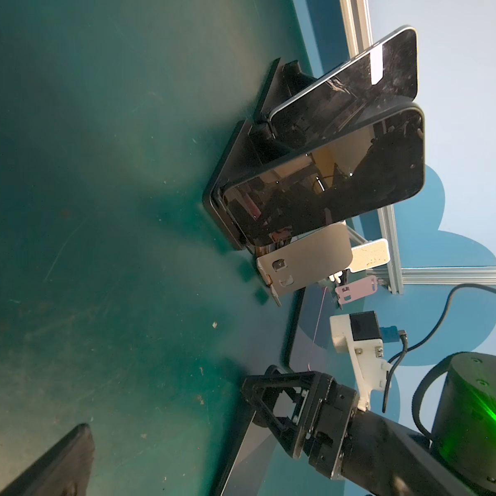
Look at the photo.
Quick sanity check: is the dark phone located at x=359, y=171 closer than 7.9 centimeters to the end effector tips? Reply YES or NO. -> NO
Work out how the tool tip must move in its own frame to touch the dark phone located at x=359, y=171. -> 9.0 centimeters to the right, 5.8 centimeters up, 14.1 centimeters forward
